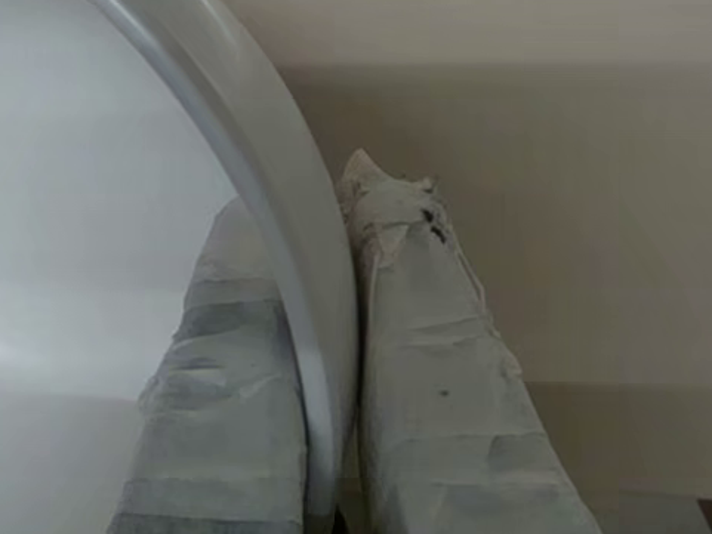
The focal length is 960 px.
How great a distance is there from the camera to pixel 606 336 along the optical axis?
0.644ft

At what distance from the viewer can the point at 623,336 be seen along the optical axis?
19.6cm

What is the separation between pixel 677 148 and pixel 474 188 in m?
0.037

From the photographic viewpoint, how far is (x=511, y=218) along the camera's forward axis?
0.620 feet

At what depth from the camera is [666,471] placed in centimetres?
20.6

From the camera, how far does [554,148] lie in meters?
0.184

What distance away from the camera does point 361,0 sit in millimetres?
176

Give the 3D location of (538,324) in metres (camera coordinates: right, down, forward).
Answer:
(0.036, 0.011, 0.196)

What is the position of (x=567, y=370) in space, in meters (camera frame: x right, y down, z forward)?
(0.042, 0.021, 0.199)

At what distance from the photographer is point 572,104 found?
0.595 ft

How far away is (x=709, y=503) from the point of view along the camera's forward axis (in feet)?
0.681

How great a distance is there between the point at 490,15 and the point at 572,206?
0.039 meters

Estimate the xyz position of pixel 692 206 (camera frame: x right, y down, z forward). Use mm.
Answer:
(62, -11, 187)

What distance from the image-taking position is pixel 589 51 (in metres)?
0.178
